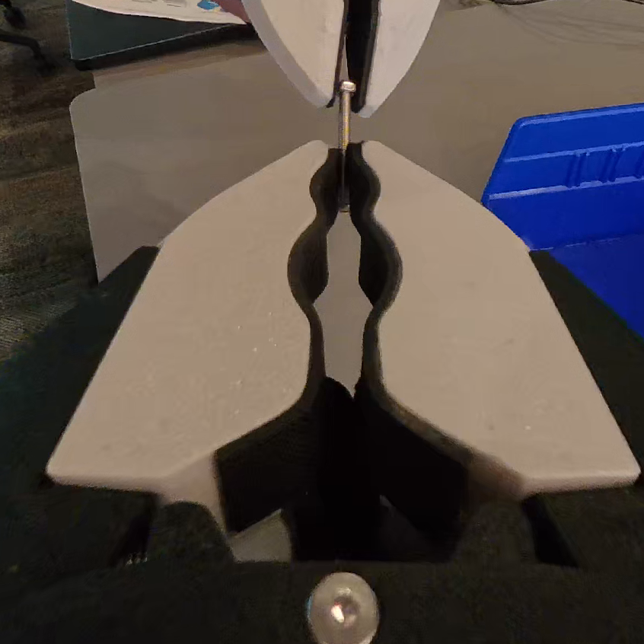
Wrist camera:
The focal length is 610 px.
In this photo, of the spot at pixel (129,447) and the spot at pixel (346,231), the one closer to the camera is the spot at pixel (129,447).
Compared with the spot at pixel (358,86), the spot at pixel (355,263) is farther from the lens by 26.8 centimeters.
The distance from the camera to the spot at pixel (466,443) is 7.1 centimeters.
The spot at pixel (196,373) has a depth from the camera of 7.9 centimeters.
